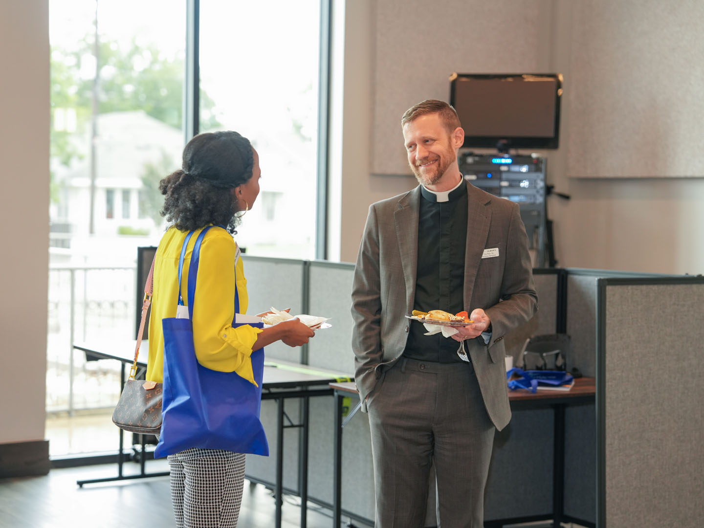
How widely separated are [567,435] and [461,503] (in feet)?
5.31

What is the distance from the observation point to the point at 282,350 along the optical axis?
4.13 m

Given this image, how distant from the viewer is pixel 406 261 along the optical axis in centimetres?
227

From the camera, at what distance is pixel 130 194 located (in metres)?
5.15

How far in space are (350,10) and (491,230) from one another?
12.8 feet

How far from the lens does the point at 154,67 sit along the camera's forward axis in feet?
17.2

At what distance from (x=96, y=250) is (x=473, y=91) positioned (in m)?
2.74

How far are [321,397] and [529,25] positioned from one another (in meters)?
3.67

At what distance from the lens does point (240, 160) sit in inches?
79.7

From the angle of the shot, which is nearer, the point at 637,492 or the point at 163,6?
the point at 637,492

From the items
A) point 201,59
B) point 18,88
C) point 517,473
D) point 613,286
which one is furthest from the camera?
point 201,59

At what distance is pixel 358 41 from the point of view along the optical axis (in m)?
5.80

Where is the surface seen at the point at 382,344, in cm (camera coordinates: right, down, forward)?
(9, 23, 232)

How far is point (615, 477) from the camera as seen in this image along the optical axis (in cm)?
283

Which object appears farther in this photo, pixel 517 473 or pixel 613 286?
pixel 517 473

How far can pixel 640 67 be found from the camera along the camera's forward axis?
561 centimetres

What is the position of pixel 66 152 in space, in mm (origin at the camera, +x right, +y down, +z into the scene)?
(-1726, -672, 4897)

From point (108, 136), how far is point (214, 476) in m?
3.55

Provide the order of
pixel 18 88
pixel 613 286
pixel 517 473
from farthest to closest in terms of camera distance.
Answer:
pixel 18 88 > pixel 517 473 > pixel 613 286

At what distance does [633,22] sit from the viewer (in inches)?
222

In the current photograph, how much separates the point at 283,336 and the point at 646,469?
1.56 m

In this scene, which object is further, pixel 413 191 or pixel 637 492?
pixel 637 492

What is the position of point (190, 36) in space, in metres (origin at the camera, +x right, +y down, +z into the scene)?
(-1.06, -1.50, 5.35)
